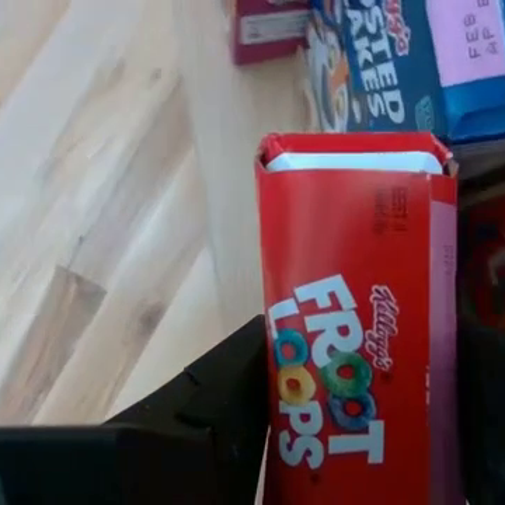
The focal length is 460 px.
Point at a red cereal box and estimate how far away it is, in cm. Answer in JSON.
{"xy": [357, 188], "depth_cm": 7.7}
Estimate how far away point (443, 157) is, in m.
0.079
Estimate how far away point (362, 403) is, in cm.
7.7
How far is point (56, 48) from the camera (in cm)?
33.4
